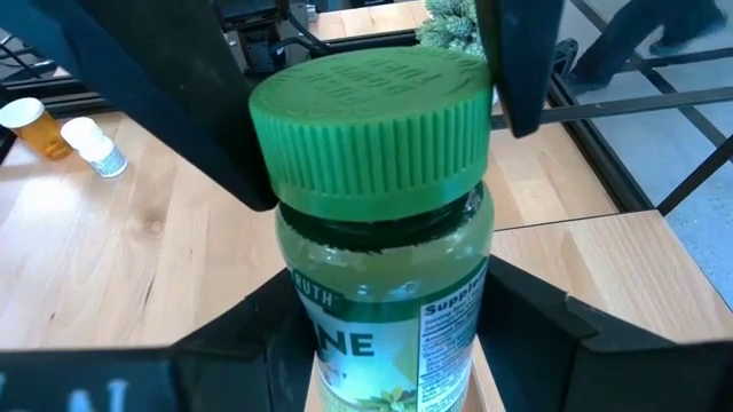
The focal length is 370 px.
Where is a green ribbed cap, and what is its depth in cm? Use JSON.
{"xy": [370, 116], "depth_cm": 5.3}
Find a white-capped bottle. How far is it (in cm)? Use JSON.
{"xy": [83, 133], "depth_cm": 40.2}
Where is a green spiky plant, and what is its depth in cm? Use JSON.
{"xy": [449, 30], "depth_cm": 38.5}
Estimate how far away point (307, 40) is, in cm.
52.0
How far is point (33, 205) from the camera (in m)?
0.433
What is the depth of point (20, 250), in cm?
39.6
